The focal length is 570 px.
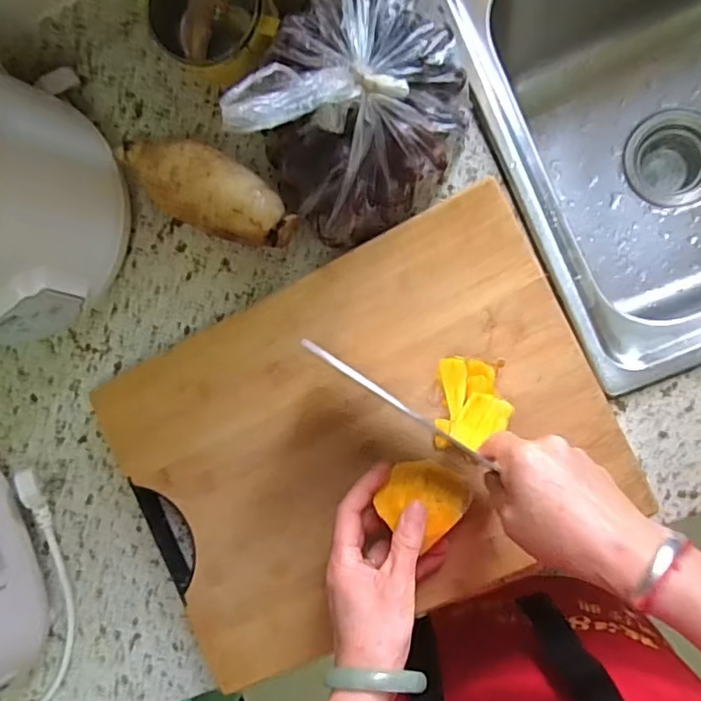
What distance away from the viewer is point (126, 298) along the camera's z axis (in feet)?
1.82

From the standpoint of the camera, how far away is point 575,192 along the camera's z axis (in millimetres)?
656

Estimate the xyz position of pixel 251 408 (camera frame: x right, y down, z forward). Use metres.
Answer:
(-0.082, 0.050, 0.489)

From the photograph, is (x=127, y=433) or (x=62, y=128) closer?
(x=62, y=128)

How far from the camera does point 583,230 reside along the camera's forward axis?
65.0 centimetres

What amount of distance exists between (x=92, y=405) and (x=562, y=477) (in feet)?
1.37

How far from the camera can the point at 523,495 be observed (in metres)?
0.33

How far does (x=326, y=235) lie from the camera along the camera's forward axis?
470mm

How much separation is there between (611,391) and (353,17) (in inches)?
13.52

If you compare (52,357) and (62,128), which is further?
(52,357)

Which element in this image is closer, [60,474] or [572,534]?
[572,534]

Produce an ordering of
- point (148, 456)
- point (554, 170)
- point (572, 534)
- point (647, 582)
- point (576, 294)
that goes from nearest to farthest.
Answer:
point (647, 582) → point (572, 534) → point (576, 294) → point (148, 456) → point (554, 170)

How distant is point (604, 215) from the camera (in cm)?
65.0

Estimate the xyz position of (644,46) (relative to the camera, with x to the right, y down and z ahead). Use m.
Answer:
(0.331, -0.341, 0.635)

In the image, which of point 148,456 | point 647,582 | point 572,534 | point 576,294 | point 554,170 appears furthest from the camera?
point 554,170

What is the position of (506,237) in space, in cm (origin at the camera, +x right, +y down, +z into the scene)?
(12.3, -8.9, 44.9)

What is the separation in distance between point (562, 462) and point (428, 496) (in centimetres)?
10.4

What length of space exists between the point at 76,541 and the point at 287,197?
1.234ft

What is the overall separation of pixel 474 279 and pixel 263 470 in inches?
9.36

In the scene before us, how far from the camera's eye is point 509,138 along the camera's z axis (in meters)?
0.47

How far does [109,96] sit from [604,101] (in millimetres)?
524

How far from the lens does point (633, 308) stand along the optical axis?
62.5cm

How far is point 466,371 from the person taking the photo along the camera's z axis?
0.45m
